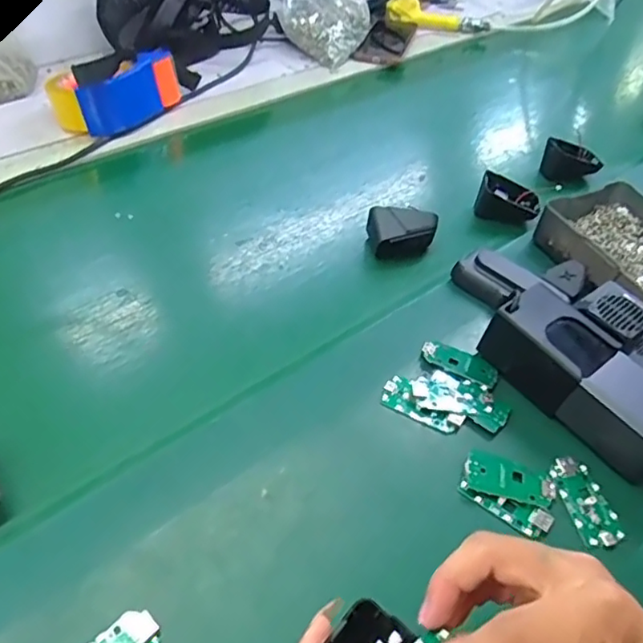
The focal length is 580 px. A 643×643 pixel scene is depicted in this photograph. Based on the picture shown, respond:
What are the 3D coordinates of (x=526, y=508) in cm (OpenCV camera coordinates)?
(14.2, 13.0, 40.2)

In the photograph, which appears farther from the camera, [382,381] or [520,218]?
[520,218]

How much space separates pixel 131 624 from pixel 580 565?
9.69 inches

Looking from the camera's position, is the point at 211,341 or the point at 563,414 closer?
the point at 563,414

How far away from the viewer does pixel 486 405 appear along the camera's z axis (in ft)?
1.489

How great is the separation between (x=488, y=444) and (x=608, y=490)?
8.9 cm

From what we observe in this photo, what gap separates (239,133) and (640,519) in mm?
653

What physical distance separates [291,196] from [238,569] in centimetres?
41.5

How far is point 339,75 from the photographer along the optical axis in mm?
898

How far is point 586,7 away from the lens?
43.53 inches

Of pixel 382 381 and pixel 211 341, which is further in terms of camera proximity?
pixel 211 341

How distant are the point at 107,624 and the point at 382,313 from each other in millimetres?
329

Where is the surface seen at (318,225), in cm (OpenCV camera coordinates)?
(-0.3, -10.2, 61.9)

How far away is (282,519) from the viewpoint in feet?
1.270

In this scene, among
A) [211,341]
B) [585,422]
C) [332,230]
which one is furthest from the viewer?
[332,230]

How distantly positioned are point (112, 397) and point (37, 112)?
0.438m

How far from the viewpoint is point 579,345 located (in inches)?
17.37

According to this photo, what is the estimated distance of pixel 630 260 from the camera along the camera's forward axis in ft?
1.915

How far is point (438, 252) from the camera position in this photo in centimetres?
60.3

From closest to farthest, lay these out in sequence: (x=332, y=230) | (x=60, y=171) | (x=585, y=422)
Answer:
(x=585, y=422) < (x=332, y=230) < (x=60, y=171)

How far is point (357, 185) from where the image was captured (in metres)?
0.682

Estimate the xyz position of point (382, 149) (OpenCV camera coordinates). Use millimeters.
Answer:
(79, -220, 744)

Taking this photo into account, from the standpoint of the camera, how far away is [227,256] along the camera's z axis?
585mm
